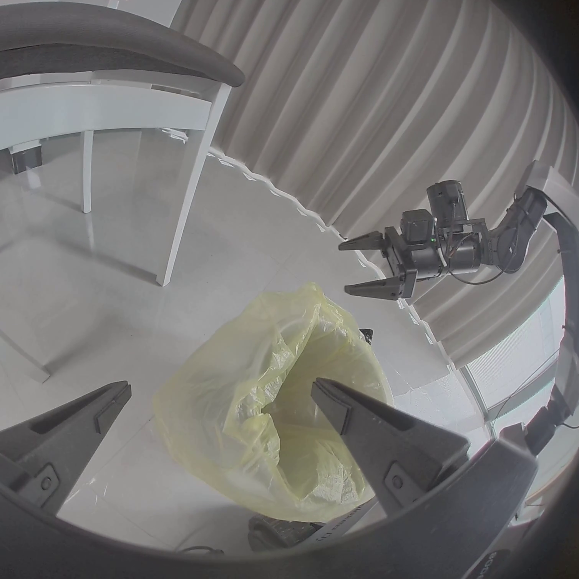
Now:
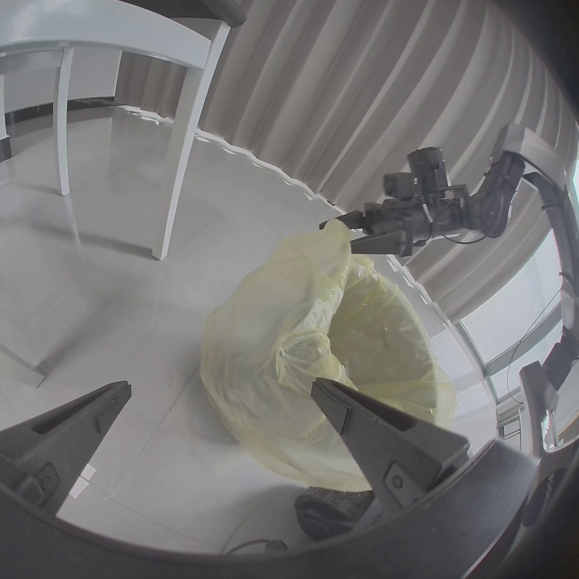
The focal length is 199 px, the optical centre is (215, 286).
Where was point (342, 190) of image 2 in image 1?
[356, 223]
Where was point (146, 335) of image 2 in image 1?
[140, 353]
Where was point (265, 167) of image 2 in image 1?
[282, 196]
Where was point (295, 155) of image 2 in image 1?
[311, 187]
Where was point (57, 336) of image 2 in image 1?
[65, 342]
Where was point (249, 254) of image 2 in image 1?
[247, 286]
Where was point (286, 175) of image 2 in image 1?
[301, 205]
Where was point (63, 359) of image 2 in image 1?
[67, 362]
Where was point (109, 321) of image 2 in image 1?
[111, 336]
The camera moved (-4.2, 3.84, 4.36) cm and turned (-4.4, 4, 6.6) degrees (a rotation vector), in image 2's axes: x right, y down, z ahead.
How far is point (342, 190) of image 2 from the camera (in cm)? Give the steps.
In image 1: (356, 223)
Lens distortion: too large to triangulate
Depth ≈ 105.3 cm
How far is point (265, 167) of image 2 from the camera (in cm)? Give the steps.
In image 1: (282, 196)
Lens distortion: too large to triangulate
Depth ≈ 116.5 cm
